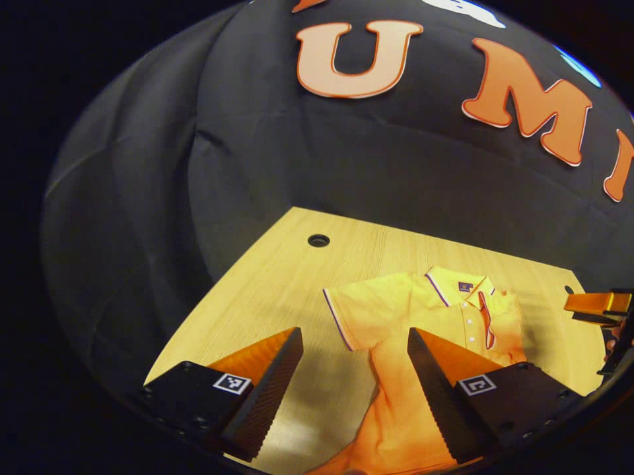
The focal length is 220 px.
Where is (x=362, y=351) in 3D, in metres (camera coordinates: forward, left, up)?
(0.282, -0.063, -0.205)

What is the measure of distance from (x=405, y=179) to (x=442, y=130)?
0.171 metres

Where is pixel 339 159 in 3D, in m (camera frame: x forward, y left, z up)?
(0.501, -0.051, 0.225)

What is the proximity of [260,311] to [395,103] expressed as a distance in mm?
554

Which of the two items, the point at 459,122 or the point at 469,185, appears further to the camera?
the point at 469,185

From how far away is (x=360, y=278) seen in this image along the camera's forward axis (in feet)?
1.381

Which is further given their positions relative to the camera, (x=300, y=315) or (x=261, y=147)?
(x=261, y=147)

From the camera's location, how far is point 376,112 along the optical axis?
1.273ft

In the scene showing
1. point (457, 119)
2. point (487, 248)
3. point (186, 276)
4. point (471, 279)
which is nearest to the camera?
point (457, 119)

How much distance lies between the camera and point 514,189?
1.125ft

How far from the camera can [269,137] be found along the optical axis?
1.661 feet

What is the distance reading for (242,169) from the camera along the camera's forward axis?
54.9 centimetres

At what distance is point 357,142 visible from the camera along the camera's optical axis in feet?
1.493

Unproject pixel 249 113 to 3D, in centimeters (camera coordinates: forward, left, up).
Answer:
(45.4, 19.9, 37.2)

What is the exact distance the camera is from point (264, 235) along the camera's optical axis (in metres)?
0.540

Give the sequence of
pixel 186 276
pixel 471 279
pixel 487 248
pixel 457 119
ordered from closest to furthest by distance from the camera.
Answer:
pixel 457 119 → pixel 471 279 → pixel 487 248 → pixel 186 276

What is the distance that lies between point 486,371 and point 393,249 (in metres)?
0.457

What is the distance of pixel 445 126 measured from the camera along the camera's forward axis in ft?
1.118

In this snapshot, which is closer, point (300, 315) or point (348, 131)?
point (300, 315)

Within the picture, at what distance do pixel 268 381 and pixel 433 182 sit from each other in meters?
0.532

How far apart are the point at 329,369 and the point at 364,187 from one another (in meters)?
0.475

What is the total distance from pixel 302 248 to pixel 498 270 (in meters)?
0.539

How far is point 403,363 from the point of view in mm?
250
